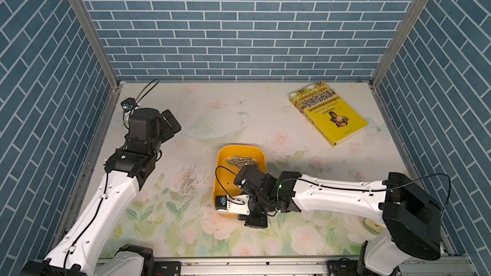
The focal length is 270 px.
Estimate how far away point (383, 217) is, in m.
0.442
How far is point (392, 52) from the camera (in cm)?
113.1
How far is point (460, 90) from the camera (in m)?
0.812
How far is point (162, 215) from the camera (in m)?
0.861
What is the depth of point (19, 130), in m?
0.712
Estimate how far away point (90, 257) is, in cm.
42.0
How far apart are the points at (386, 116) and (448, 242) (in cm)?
50.2
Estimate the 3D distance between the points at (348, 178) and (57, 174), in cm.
96.2
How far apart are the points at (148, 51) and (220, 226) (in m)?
0.742
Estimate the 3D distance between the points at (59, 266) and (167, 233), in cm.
45.9
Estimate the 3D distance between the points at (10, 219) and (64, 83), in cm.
41.6
